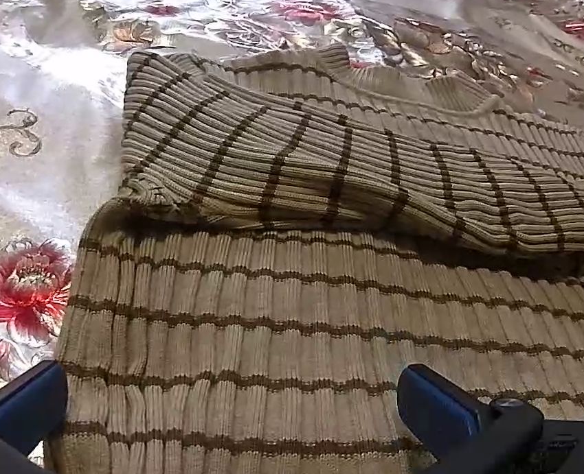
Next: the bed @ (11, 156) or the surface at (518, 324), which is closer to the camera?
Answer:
The surface at (518, 324)
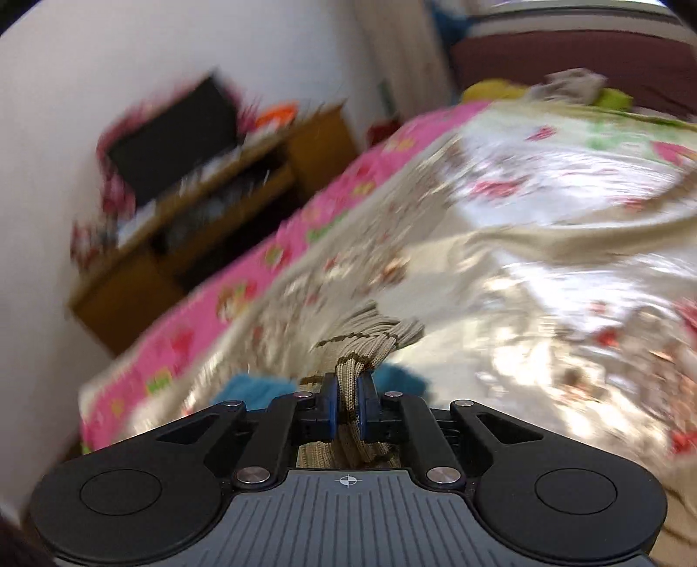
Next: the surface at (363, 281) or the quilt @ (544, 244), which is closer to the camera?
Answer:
The quilt @ (544, 244)
